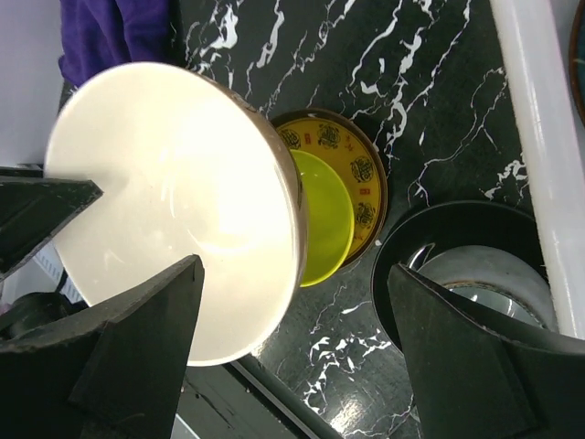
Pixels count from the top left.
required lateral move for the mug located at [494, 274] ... right
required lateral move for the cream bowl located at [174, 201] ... left
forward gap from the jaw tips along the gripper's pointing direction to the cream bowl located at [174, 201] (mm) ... 105
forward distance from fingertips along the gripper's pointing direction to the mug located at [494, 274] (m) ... 0.028
